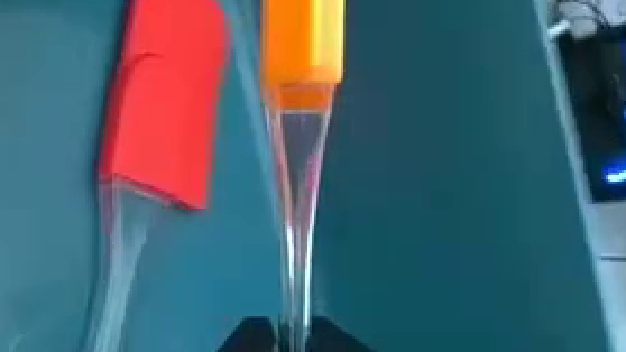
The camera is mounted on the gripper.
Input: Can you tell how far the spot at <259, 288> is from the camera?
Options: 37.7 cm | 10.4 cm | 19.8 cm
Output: 19.8 cm
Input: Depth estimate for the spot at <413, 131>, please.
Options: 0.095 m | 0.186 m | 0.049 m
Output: 0.186 m
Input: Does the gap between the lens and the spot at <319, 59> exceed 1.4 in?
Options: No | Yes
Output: Yes
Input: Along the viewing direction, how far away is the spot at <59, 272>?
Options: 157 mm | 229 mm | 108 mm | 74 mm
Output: 157 mm
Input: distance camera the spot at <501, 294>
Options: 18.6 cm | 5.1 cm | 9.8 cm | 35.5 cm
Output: 18.6 cm
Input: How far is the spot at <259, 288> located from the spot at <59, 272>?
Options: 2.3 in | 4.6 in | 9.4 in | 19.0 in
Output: 2.3 in
